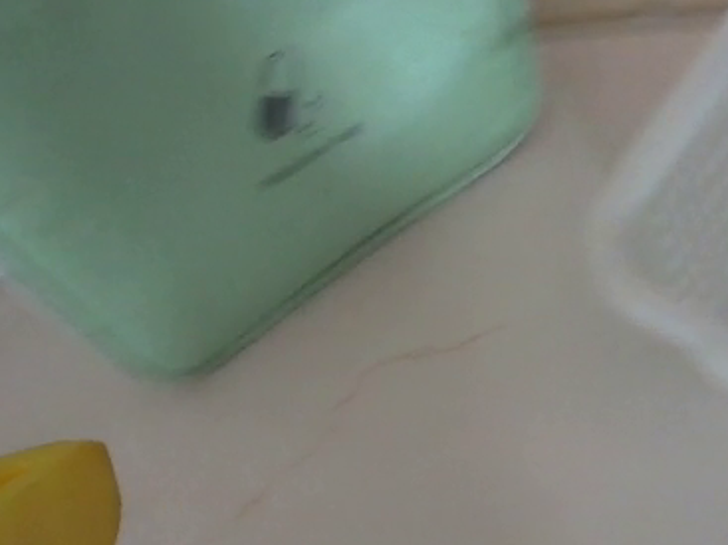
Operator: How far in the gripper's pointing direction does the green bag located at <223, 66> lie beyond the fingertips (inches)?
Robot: 8.9 inches
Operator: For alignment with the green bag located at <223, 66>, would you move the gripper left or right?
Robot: left
